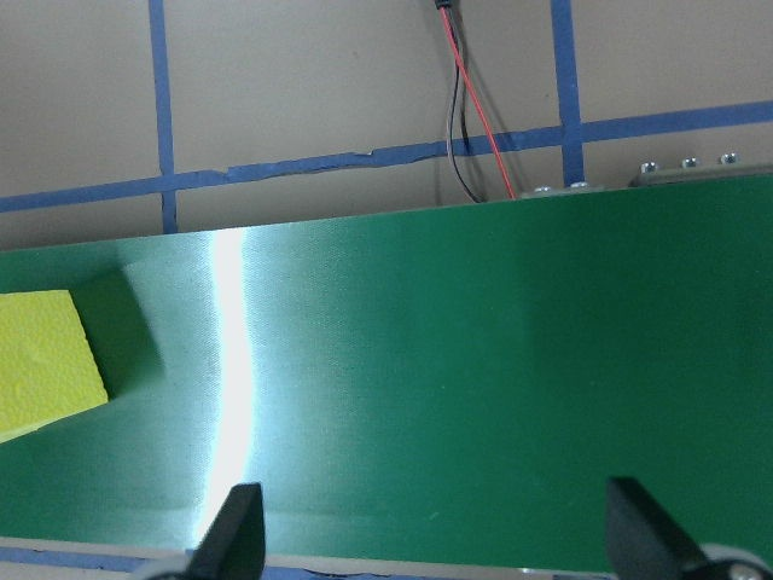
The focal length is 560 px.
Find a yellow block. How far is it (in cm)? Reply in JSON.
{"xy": [50, 375], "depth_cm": 25.1}
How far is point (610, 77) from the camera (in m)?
0.280
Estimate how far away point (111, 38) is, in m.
0.351
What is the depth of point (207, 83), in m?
0.335
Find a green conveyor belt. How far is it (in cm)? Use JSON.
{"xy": [433, 381], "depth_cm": 23.3}
